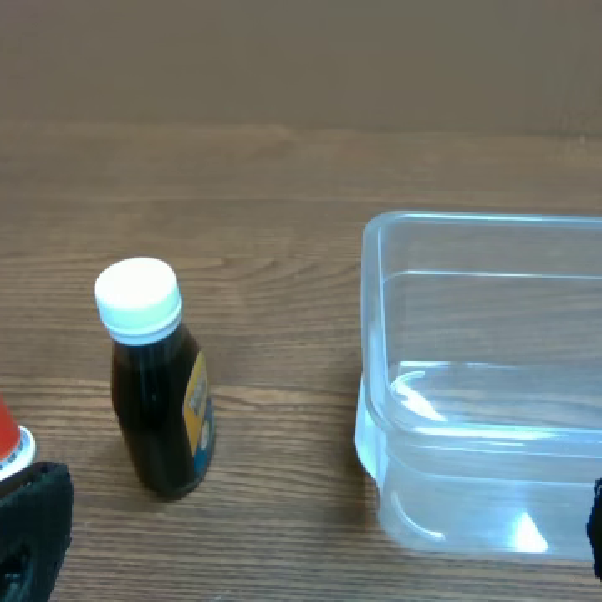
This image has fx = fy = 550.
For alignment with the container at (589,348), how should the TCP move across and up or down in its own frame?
Move the gripper 14.9cm right and 8.8cm down.
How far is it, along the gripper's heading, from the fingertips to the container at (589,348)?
Approximately 19.8cm.
